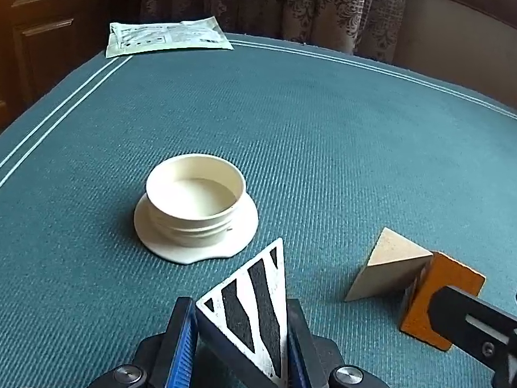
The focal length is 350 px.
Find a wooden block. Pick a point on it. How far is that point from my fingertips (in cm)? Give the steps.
Where the fingertips would meet: at (234, 307), depth ≈ 13.1 cm
Wooden block: at (242, 314), depth ≈ 10.5 cm
Ahead = object depth - fingertip depth = 10.5 - 13.1 = -2.6 cm
Right of the fingertips ≈ 0.2 cm
Down from the fingertips ≈ -0.5 cm
Straight-line distance = √(ahead² + right² + down²) = √((-2.6)² + 0.2² + (-0.5)²) = 2.7 cm
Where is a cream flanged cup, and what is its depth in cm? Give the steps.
Pixel: (195, 193)
Edges: (148, 199), (243, 199)
Size in pixels = 243 - 148 = 95 px
Real size ≈ 4.5 cm
Depth = focal length × real size / size in pixels = 350 × 4.5 / 95 = 16.6 cm
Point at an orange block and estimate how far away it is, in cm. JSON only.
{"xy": [445, 271], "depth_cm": 14.0}
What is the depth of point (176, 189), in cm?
17.8
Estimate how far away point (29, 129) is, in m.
0.23
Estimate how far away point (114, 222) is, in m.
0.18
